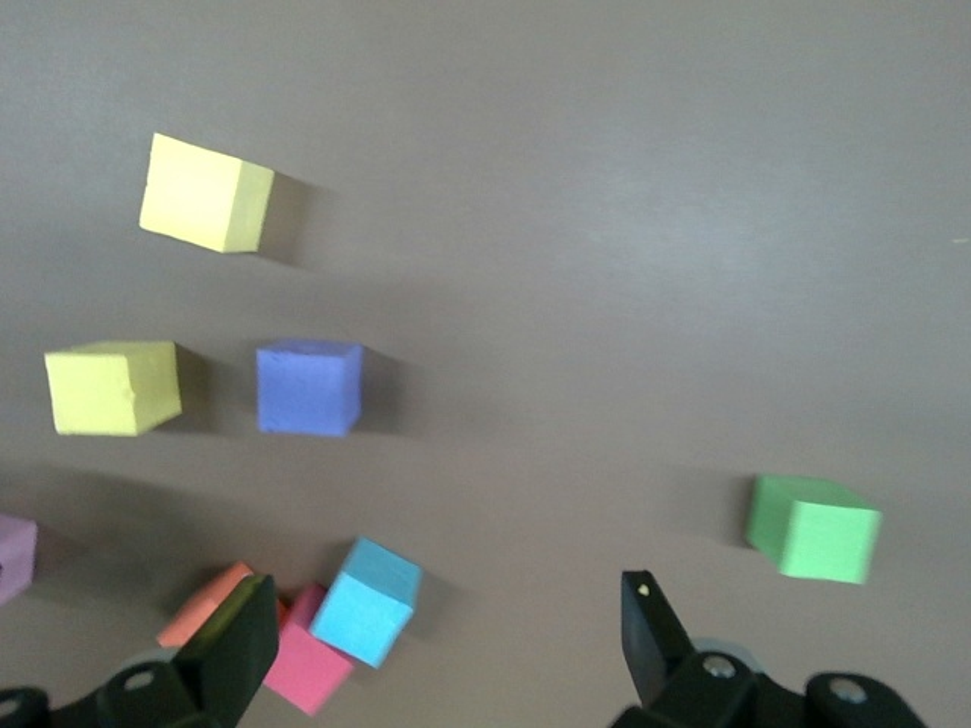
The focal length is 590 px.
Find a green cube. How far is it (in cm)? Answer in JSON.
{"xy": [813, 527], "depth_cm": 42.8}
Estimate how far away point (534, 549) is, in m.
0.499
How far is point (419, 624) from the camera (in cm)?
51.5
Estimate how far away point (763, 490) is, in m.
0.475
